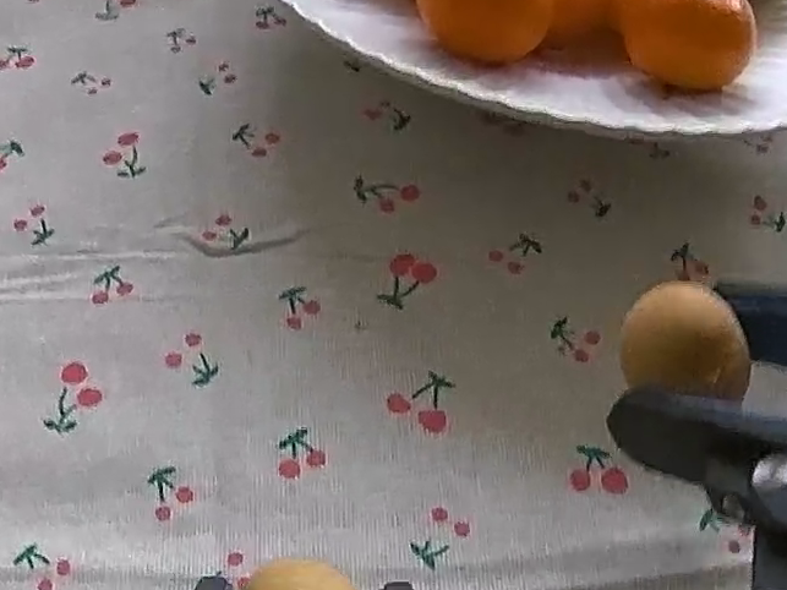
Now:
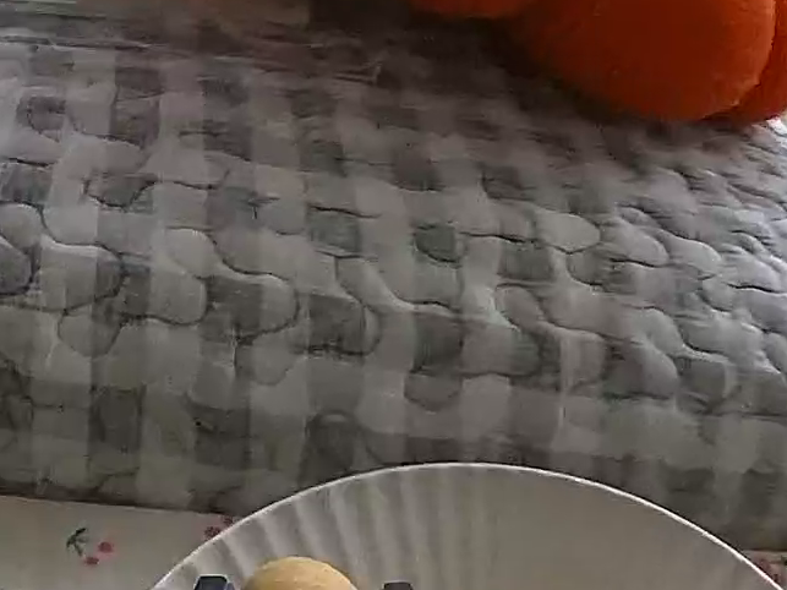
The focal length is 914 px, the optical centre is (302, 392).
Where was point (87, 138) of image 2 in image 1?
out of view
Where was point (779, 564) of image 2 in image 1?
out of view
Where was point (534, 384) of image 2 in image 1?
out of view
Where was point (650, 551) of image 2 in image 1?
out of view
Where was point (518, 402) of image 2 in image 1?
out of view
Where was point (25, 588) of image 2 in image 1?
out of view
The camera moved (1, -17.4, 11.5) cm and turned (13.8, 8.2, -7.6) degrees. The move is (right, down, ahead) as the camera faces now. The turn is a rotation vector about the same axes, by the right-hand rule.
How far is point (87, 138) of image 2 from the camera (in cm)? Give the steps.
Match in image 1: out of view, so can't triangulate
Estimated depth ≈ 27.0 cm
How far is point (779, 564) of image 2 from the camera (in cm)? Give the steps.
Match in image 1: out of view, so can't triangulate
Estimated depth ≈ 28.2 cm
